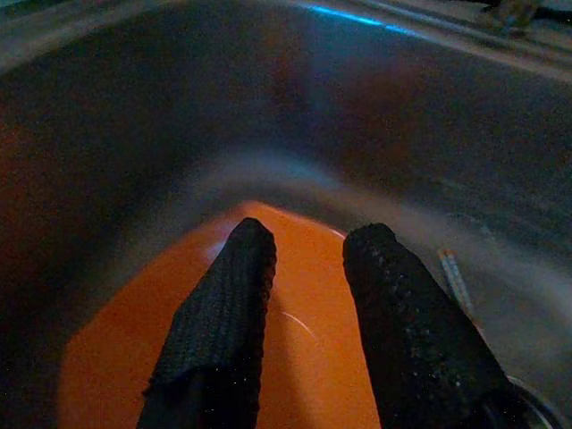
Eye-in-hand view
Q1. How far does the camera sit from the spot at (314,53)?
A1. 27.5 cm

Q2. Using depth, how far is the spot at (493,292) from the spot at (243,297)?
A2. 32.8 cm

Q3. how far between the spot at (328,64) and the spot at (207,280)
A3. 24.7 cm

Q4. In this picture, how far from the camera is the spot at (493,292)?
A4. 32.2 cm

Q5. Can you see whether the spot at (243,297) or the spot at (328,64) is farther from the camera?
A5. the spot at (328,64)

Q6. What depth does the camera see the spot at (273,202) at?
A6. 33.5 cm

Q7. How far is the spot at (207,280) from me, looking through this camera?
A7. 7.3 cm

